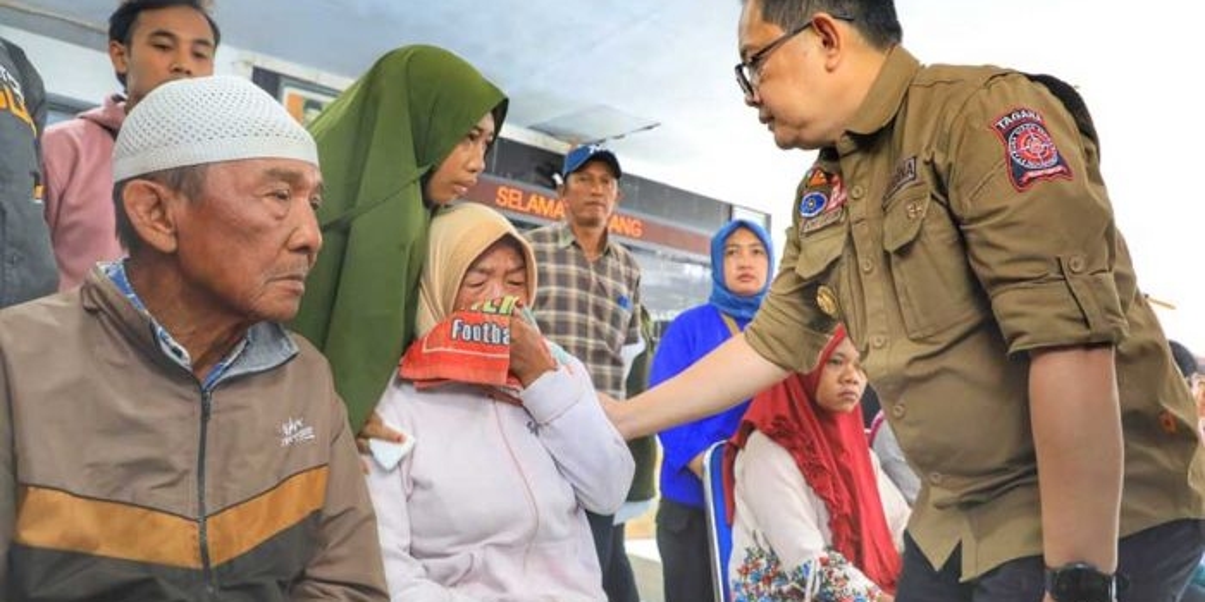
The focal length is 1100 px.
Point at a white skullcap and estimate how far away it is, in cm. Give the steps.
Position in the image: (207, 128)
Endpoints: (117, 135), (300, 124)
Apparent size = √((300 - 117)² + (135 - 124)²) = 183 px
Real size ≈ 21.1 cm
Distance = focal length × real size / apparent size = 1100 × 21.1 / 183 = 126.8 cm
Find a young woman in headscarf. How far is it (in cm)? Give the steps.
Position in the image: (389, 205)
Endpoints: (352, 425), (434, 47)
Apparent size = √((434 - 352)² + (425 - 47)²) = 387 px
Real size ≈ 54.9 cm
Distance = focal length × real size / apparent size = 1100 × 54.9 / 387 = 156.0 cm
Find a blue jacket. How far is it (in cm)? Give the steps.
Position in the image: (703, 430)
Endpoints: (685, 504), (698, 307)
Apparent size = √((698 - 685)² + (504 - 307)²) = 197 px
Real size ≈ 47.5 cm
Distance = focal length × real size / apparent size = 1100 × 47.5 / 197 = 265.2 cm
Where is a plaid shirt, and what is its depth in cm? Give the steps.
Position in the image: (587, 301)
Endpoints: (555, 224), (624, 396)
Apparent size = √((624 - 555)² + (396 - 224)²) = 185 px
Real size ≈ 45.3 cm
Distance = focal length × real size / apparent size = 1100 × 45.3 / 185 = 269.4 cm
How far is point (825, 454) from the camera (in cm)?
218.6
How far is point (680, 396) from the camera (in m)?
1.736
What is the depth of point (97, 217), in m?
1.739
